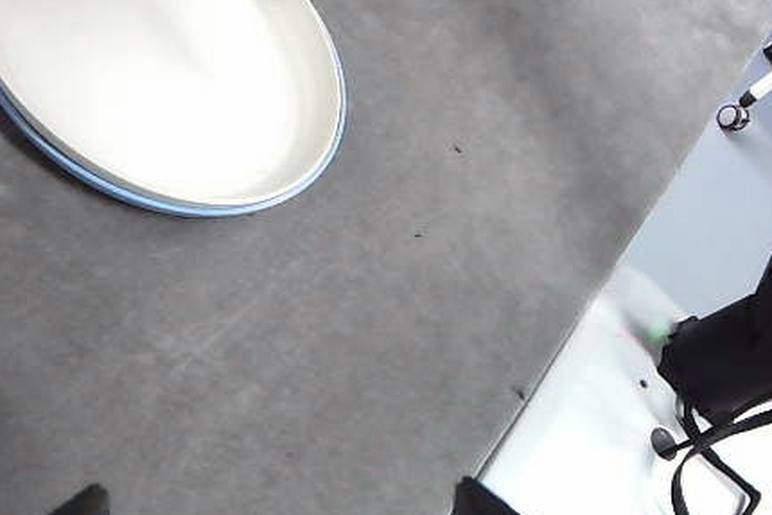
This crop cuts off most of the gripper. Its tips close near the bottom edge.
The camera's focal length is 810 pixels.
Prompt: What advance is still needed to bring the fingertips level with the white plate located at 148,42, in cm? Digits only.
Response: 35.8

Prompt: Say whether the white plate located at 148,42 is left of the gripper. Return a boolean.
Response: True

